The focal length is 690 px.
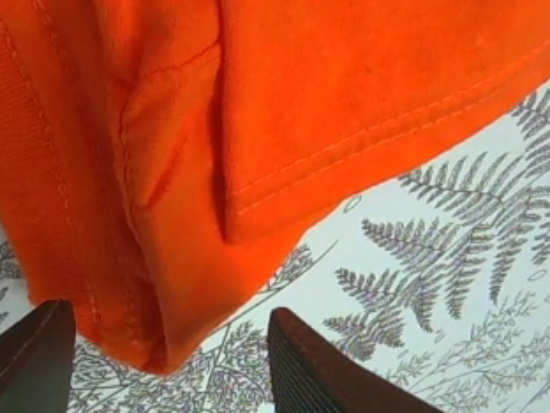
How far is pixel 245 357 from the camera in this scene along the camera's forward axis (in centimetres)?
21.7

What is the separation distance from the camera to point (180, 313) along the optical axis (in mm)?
148

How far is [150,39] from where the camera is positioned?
113 millimetres

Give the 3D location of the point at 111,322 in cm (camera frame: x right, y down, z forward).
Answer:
(-3.8, 2.7, 15.6)

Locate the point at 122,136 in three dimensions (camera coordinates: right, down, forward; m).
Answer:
(-0.027, -0.012, 0.122)

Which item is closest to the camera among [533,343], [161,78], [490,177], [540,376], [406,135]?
[161,78]

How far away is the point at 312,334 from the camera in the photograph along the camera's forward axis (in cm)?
12.5

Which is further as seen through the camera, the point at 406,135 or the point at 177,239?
the point at 406,135

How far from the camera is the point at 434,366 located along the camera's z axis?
28.2cm

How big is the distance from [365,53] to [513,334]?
19.5 centimetres

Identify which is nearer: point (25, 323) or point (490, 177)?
point (25, 323)

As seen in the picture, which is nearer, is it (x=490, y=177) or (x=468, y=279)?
(x=490, y=177)

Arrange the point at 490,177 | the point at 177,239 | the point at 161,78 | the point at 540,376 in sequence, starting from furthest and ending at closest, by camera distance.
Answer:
the point at 540,376 > the point at 490,177 > the point at 177,239 > the point at 161,78

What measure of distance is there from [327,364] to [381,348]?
15.2 centimetres

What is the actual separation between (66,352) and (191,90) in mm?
60

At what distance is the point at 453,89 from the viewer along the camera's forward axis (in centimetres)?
16.1

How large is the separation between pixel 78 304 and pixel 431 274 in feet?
0.43

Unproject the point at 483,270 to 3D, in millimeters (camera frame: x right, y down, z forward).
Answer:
(74, 23, 259)

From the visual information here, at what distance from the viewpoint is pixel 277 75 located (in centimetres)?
13.2

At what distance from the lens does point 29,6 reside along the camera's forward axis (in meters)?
0.12

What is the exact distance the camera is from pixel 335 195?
162 mm

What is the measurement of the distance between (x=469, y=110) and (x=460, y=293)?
0.357 feet

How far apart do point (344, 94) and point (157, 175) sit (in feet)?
0.14
